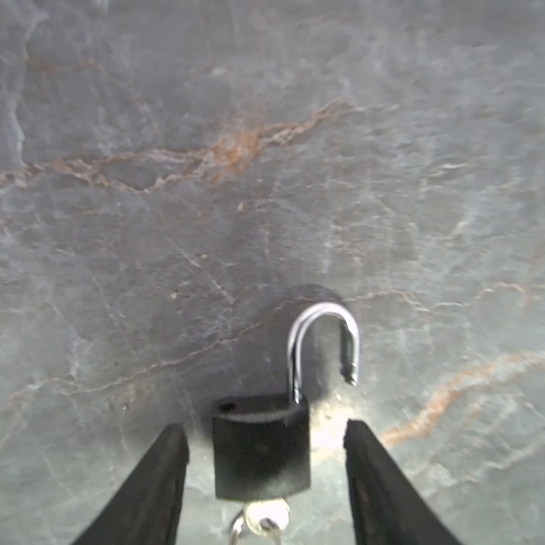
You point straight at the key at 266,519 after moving three millimetres to the right and thirty-seven millimetres down.
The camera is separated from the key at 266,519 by one hundred ten millimetres.
